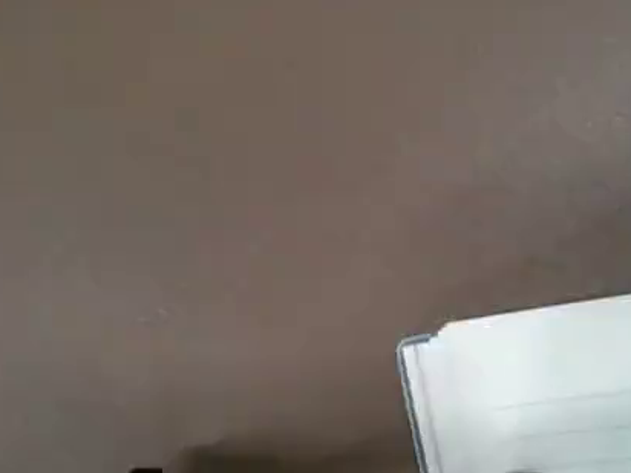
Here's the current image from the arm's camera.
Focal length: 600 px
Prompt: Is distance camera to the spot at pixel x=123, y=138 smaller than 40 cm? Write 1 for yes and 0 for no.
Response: 1

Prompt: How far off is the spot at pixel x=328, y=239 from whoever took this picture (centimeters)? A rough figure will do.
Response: about 16 cm

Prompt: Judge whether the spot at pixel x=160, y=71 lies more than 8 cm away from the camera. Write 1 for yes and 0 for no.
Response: 1

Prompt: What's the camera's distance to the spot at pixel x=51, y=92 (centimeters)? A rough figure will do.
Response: about 17 cm

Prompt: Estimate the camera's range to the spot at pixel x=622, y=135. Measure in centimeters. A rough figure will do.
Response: about 14 cm

